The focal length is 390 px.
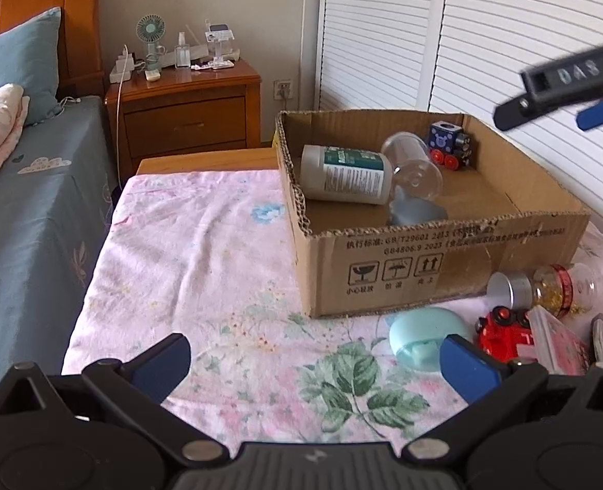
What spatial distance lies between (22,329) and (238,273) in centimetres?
30.3

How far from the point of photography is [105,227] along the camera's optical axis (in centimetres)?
87.2

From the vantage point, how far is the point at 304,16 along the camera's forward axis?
4.521 ft

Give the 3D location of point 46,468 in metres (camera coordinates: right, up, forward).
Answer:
(-0.044, -0.038, 0.046)

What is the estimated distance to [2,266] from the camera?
435 mm

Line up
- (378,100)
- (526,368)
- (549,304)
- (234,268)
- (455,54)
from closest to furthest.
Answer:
(526,368)
(549,304)
(234,268)
(455,54)
(378,100)

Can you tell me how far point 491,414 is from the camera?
6.7 centimetres

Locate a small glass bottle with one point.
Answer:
(547,287)

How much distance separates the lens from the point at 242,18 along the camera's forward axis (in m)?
1.31

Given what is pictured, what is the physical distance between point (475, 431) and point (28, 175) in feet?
2.84

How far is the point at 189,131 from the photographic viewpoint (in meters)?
1.12

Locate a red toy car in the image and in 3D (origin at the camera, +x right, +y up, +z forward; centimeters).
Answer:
(505, 336), at (14.0, -6.3, 23.3)

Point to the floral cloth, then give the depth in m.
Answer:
[216, 261], 0.329 m

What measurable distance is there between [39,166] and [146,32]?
0.67 metres

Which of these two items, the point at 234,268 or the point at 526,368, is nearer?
the point at 526,368

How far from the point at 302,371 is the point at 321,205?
6.66 inches

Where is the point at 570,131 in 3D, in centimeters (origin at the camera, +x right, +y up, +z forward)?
(44.5, 19.0, 50.3)

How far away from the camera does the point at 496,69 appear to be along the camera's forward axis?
623mm

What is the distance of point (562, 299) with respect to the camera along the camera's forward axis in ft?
0.81

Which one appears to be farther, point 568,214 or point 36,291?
point 36,291

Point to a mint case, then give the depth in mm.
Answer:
[423,328], 246 mm
